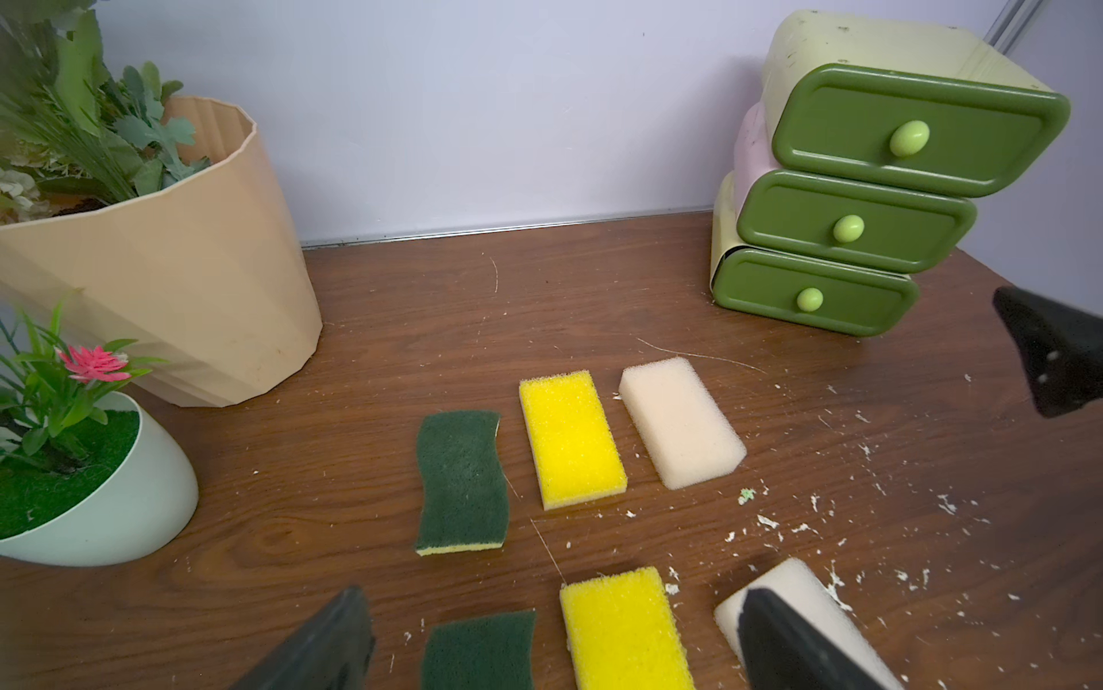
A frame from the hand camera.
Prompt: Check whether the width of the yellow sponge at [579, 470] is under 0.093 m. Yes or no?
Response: Yes.

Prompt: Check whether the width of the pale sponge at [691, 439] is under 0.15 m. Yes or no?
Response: Yes.

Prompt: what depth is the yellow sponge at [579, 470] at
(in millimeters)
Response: 317 mm.

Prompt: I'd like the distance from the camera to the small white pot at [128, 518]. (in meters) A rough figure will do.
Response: 0.25 m.

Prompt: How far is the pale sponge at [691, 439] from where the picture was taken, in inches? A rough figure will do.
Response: 13 in.

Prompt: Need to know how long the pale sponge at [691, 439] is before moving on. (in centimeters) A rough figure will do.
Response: 11 cm.

